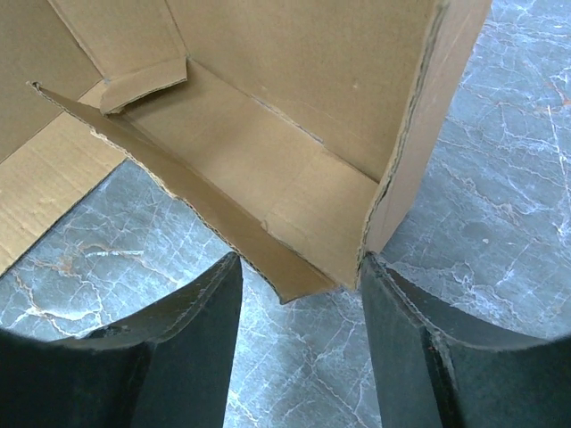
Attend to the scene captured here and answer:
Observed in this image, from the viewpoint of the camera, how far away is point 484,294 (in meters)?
0.18

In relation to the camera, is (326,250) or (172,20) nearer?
(326,250)

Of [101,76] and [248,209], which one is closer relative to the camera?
[248,209]

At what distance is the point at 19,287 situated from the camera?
0.711ft

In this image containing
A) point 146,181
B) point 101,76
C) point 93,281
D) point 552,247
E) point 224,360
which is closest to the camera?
point 224,360

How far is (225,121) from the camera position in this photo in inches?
9.27

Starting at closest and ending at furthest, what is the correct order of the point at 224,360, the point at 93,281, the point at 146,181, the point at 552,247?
the point at 224,360, the point at 552,247, the point at 93,281, the point at 146,181

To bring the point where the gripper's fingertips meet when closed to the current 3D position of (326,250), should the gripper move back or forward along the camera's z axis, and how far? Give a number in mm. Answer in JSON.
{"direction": "forward", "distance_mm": 49}

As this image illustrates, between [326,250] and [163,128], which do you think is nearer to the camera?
[326,250]

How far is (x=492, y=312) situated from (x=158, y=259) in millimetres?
173

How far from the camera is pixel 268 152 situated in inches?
8.79

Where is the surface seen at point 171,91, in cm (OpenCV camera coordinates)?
(-7.2, -7.8, 25.0)

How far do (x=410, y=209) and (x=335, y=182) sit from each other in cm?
4.4

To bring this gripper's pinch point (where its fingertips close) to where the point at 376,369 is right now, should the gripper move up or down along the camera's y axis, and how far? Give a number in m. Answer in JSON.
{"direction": "down", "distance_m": 0.030}

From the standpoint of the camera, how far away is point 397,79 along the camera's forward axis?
0.14m

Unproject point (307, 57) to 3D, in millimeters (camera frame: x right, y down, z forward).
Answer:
(10, -69, 170)

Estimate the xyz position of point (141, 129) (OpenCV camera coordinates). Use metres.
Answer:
(-0.089, -0.052, 0.242)

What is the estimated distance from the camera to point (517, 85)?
228mm

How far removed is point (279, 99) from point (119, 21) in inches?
4.09

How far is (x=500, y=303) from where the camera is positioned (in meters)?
0.18

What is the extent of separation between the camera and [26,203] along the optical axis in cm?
23.7

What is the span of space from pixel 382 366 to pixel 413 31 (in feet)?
0.34

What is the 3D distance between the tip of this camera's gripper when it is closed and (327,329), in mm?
56

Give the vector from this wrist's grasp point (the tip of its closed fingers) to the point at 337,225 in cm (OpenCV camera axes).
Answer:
(2.2, -1.1, 5.3)

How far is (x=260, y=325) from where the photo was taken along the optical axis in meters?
0.19

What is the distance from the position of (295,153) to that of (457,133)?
3.74 inches

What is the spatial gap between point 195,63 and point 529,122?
209mm
